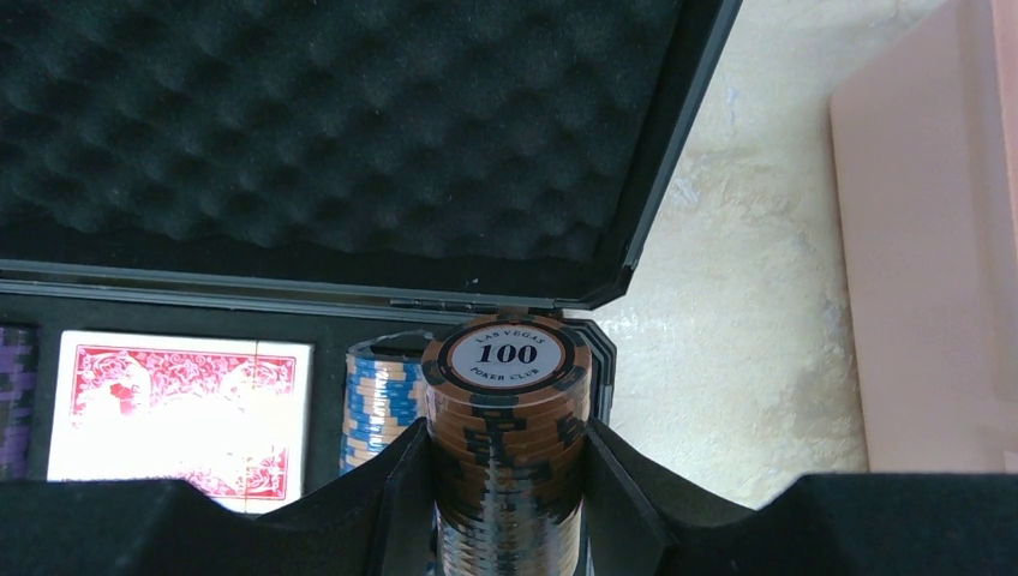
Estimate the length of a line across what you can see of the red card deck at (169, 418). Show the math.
True size ≈ 9.0 cm
Endpoints: (54, 409), (307, 430)
Size in the image = sqrt((307 - 54)^2 + (430 - 409)^2) = 254 px
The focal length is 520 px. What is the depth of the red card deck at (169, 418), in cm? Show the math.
Depth = focal length * true size / size in the image = 520 * 9.0 / 254 = 18.4 cm
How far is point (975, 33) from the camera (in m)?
0.183
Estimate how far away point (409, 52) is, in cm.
15.6
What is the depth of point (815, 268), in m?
0.282
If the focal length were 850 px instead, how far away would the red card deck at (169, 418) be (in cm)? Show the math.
Depth = focal length * true size / size in the image = 850 * 9.0 / 254 = 30.1 cm
